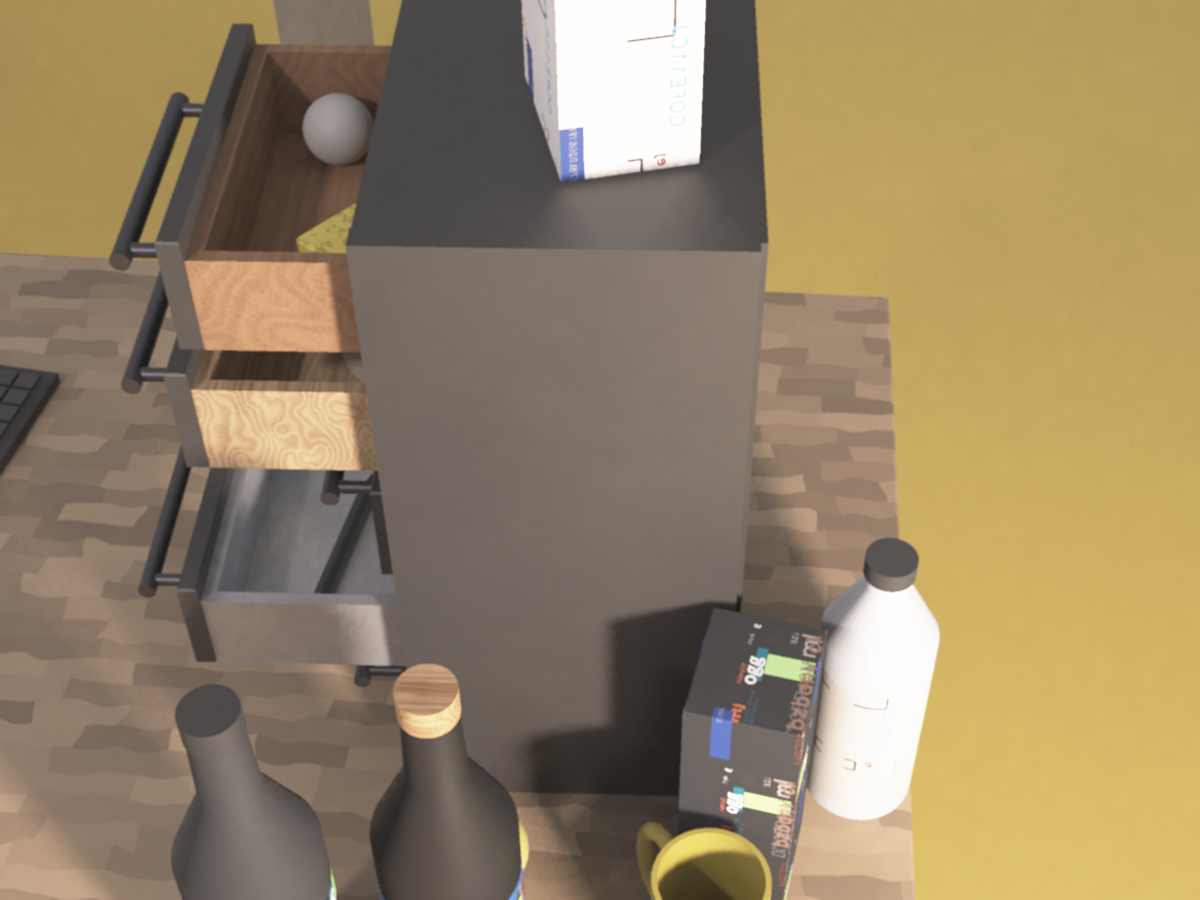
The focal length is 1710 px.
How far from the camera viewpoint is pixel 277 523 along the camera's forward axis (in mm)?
1132

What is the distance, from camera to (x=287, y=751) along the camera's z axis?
1.128m

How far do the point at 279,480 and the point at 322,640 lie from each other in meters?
0.163

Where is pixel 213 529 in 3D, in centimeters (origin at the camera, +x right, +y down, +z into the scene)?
(-23.5, 4.8, 104.1)

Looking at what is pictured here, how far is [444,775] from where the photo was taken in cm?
81.3

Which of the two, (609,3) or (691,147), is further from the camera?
(691,147)

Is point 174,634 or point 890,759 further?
point 174,634

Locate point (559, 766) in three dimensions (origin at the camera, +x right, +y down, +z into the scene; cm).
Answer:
(-2.6, 20.0, 108.1)

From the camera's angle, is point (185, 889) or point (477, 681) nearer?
point (185, 889)

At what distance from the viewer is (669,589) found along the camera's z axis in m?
0.955

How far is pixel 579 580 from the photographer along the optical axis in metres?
0.953

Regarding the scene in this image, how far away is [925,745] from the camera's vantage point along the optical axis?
202.3 centimetres

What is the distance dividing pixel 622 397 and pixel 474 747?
1.039ft

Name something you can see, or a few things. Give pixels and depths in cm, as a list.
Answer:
- ball [338, 129]: 94.8 cm
- bottle [442, 806]: 82.5 cm

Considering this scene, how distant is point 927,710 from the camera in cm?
205.9

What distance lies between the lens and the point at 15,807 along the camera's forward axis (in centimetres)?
109.9

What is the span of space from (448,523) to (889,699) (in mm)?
282

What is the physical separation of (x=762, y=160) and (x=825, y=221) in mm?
1935
